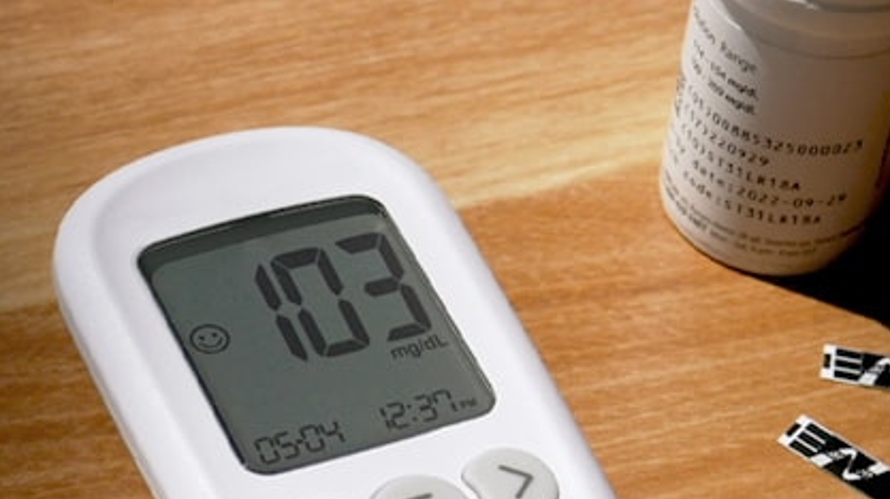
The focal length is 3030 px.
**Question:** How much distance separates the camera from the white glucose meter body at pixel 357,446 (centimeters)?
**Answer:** Maybe 33.3 cm.

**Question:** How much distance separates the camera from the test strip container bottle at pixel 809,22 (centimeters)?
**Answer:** Maybe 33.8 cm.

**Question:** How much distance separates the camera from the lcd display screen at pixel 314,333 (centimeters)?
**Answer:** Maybe 34.0 cm.

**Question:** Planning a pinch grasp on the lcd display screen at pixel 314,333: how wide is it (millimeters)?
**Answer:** Best guess: 33 mm.

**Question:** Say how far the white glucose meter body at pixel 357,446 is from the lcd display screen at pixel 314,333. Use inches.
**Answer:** Just about 0.6 in.

